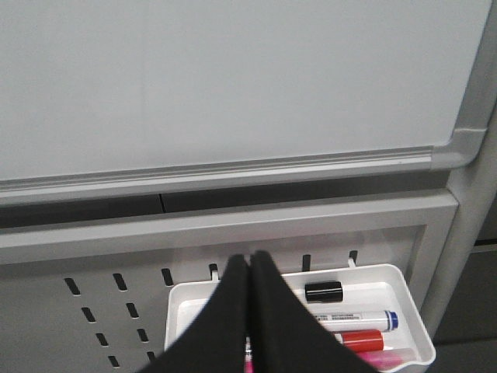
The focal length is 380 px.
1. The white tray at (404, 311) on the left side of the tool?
No
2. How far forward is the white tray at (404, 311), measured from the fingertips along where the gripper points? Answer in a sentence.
Looking down the gripper's axis, the fingertips are behind the white tray at (404, 311) by 186 mm.
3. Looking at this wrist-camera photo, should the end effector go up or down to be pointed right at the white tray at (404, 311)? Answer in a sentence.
As shown by the wrist cam, the gripper reaches the white tray at (404, 311) in aim by moving down.
